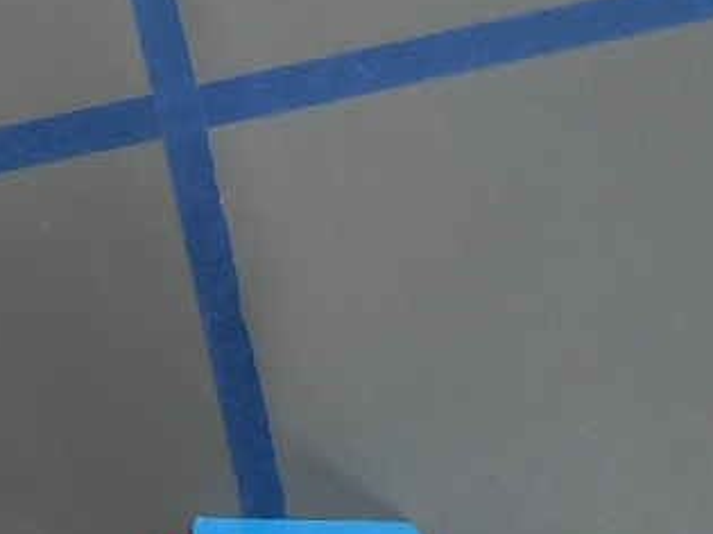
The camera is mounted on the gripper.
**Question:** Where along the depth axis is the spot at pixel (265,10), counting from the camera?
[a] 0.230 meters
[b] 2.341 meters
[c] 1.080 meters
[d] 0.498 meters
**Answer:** a

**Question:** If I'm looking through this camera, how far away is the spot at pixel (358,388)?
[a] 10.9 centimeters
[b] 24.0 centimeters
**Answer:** b

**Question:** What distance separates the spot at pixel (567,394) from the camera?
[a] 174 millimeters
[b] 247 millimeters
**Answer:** b

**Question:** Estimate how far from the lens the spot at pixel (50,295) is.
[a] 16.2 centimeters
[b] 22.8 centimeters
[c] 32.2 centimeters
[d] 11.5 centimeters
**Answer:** b

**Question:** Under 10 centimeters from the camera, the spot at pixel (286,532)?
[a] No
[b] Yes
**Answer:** a

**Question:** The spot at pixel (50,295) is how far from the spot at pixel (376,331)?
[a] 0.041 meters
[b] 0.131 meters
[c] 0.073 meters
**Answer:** c

